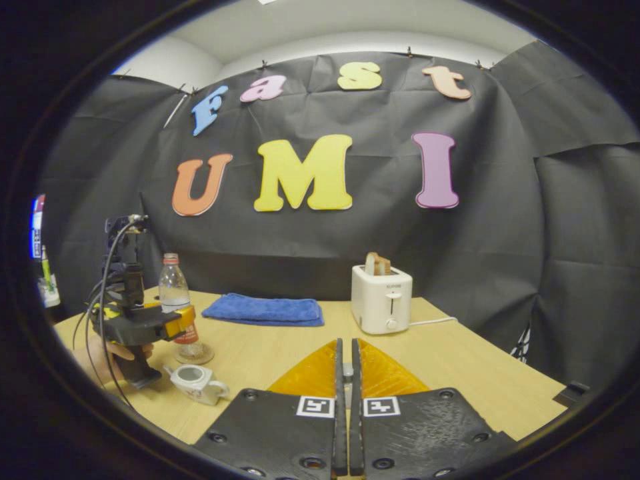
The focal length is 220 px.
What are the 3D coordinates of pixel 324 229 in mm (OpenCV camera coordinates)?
(14, -42, 724)

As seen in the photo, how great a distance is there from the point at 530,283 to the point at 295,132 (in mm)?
1033

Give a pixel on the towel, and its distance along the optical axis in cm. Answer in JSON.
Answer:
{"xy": [264, 311], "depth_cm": 61.7}

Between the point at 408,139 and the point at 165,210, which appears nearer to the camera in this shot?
the point at 408,139

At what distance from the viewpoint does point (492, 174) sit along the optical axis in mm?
523

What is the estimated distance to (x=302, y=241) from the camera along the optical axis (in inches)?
29.27

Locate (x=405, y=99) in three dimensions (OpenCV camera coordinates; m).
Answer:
(0.294, -0.610, 0.624)

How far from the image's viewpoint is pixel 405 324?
463 mm

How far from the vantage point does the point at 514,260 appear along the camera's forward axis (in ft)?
1.633

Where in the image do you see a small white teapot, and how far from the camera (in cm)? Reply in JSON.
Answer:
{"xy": [196, 381], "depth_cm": 18.9}

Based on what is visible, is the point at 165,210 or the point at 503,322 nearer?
the point at 503,322

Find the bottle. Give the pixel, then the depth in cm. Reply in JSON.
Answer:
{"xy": [175, 301], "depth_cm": 31.1}

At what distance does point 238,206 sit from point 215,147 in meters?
0.352

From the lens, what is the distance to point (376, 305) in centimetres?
46.3

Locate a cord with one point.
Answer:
(430,323)

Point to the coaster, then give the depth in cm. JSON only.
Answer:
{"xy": [194, 353], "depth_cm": 33.2}

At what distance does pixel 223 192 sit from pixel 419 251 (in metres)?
0.771

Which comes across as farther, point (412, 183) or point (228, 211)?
point (228, 211)

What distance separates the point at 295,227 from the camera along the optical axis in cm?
75.0

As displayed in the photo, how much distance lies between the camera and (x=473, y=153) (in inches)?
21.66

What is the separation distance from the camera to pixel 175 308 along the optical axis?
30.6cm

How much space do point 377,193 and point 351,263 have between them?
273 millimetres
